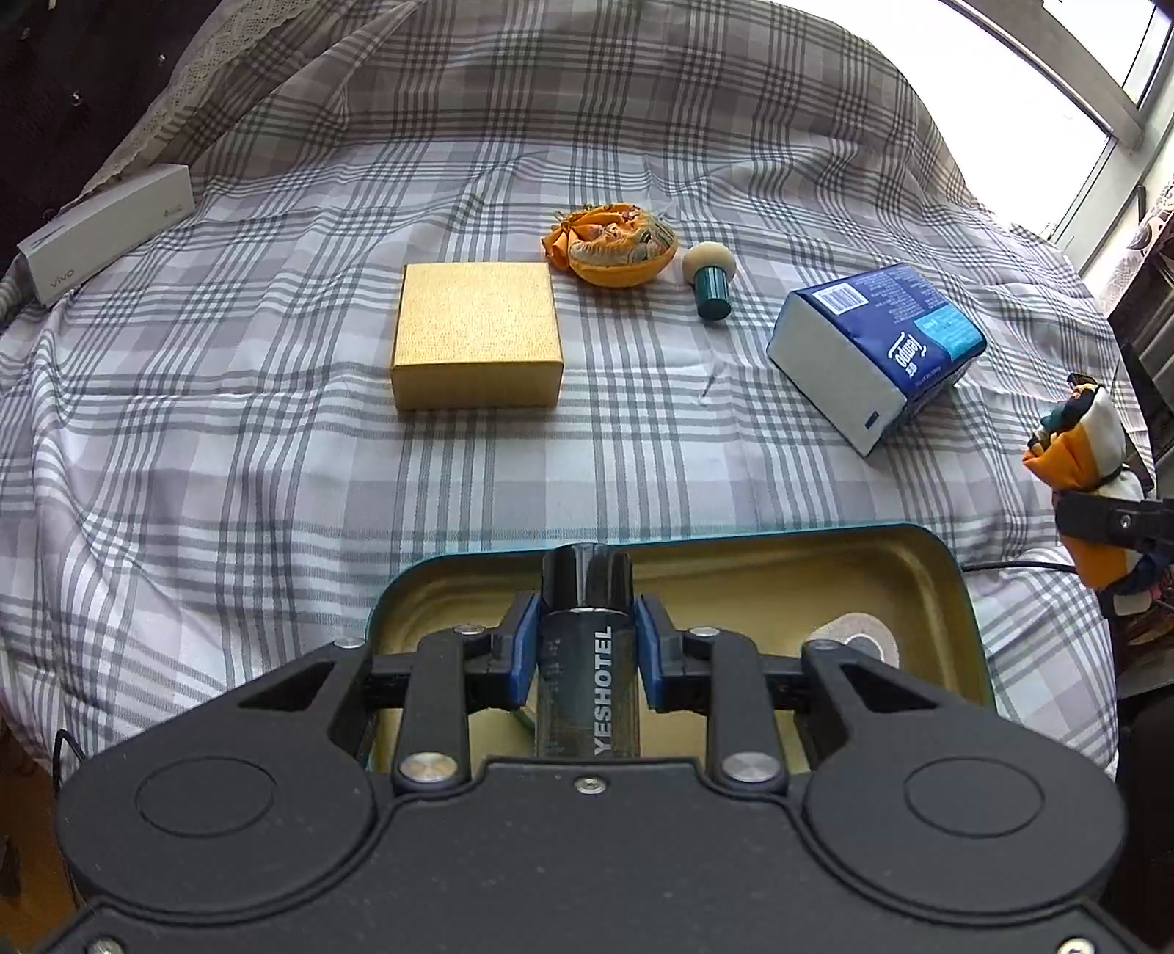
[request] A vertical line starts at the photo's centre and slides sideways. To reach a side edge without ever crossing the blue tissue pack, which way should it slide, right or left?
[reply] Left
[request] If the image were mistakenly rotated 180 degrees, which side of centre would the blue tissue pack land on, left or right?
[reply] Left
